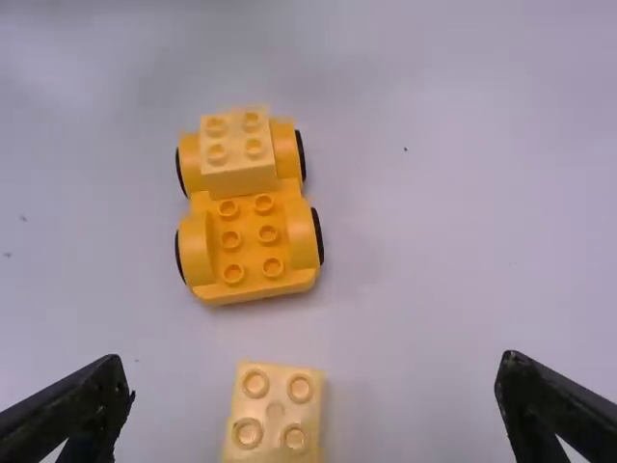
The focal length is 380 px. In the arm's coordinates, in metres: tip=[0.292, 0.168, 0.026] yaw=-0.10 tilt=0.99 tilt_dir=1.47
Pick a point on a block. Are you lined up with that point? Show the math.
Block: at (273, 423)
Spot straight below the gripper: (313, 399)
Gap right in the image ≈ -0.014 m
Gap up in the image ≈ -0.008 m
Image right, in the arm's axes = (cos(yaw), sin(yaw)) = (cos(-0.10), sin(-0.10)) = (0.995, -0.100)
Image up, in the arm's axes = (-sin(yaw), cos(yaw)) = (0.100, 0.995)
Move = gap right * image right + gap up * image up = -0.014 * (0.995, -0.100) + (-0.008) * (0.100, 0.995) = (-0.015, -0.007) m
Goal = tip + move = (0.292, 0.168) + (-0.015, -0.007) = (0.277, 0.161) m
Length of the move = sqrt((-0.015)^2 + (-0.007)^2) = 0.017 m
Lined up (within 0.02 m)? 0.017 < 0.02, so yes
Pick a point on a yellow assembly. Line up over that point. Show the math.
Yellow assembly: at (249, 243)
Spot straight below the gripper: (313, 399)
Gap right in the image ≈ -0.027 m
Gap up in the image ≈ 0.062 m
Image right, in the arm's axes = (cos(yaw), sin(yaw)) = (cos(-0.10), sin(-0.10)) = (0.995, -0.100)
Image up, in the arm's axes = (-sin(yaw), cos(yaw)) = (0.100, 0.995)
Move = gap right * image right + gap up * image up = -0.027 * (0.995, -0.100) + 0.062 * (0.100, 0.995) = (-0.021, 0.064) m
Goal = tip + move = (0.292, 0.168) + (-0.021, 0.064) = (0.271, 0.232) m
Length of the move = sqrt((-0.021)^2 + 0.064^2) = 0.067 m
Lined up to begin with (within 0.02 m)? 0.067 >= 0.02, so no
